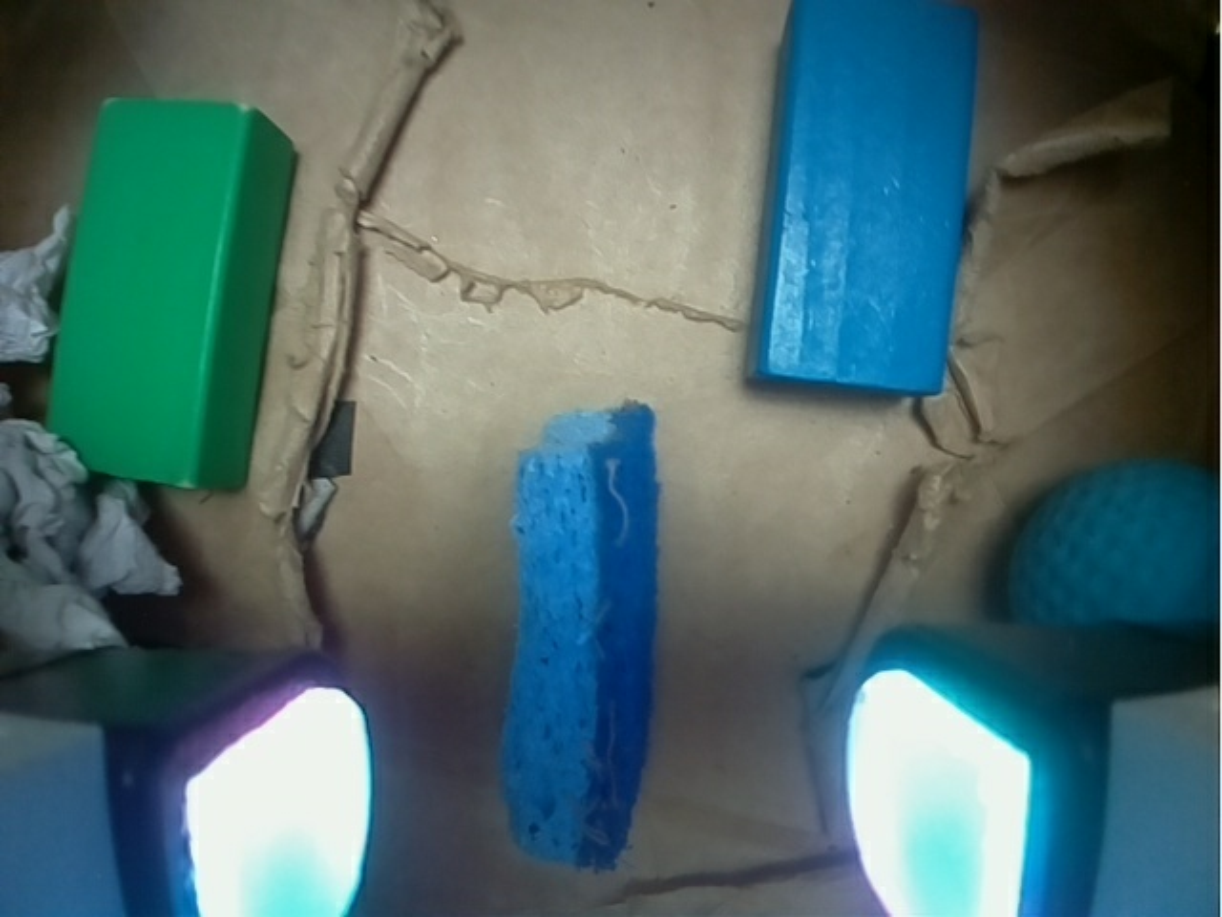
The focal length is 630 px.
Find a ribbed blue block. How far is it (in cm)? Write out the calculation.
Position in the image: (863, 190)
Edges: (771, 183), (965, 203)
Apparent size = √((965 - 771)² + (203 - 183)²) = 195 px
True size ≈ 3.0 cm
Depth = focal length · true size / apparent size = 630 · 3.0 / 195 = 9.7 cm
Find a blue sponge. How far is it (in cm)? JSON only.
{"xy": [583, 629], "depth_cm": 8.9}
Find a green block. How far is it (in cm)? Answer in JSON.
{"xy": [167, 291], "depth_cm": 9.4}
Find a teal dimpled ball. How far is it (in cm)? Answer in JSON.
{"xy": [1117, 545], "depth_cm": 8.3}
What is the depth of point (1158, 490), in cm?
8.3
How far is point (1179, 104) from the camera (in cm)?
9.9
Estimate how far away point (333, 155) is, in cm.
10.7
